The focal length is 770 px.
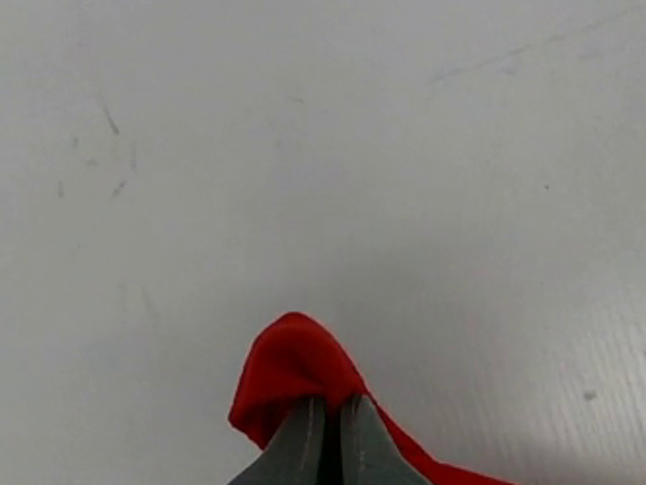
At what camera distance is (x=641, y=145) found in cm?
29.5

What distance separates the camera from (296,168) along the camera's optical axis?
0.32m

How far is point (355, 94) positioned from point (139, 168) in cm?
9.9

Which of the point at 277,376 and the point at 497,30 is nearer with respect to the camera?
the point at 277,376

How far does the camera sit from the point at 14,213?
351mm

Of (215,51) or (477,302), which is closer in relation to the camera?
(477,302)

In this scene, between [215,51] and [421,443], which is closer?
[421,443]

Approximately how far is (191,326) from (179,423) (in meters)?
0.04

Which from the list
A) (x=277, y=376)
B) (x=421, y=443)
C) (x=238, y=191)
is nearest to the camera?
(x=277, y=376)

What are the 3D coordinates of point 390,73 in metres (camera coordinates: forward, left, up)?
(0.322, -0.028, 0.069)

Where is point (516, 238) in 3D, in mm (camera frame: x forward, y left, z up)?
(300, -76, 1)

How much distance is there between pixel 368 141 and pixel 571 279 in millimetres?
98

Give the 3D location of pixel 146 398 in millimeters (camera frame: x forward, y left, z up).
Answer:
(323, 75, -67)

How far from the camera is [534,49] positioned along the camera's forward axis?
0.31 m

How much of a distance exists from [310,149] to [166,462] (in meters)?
0.14

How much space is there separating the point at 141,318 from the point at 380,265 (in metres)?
0.11

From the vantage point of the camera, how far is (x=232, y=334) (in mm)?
319

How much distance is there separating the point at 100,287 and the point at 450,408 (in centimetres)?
16.0

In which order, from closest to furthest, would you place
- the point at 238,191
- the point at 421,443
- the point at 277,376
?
the point at 277,376 < the point at 421,443 < the point at 238,191

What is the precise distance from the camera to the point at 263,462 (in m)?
0.10

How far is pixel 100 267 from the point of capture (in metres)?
0.34

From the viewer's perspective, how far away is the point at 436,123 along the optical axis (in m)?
0.31

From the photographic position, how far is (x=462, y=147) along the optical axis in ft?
1.02
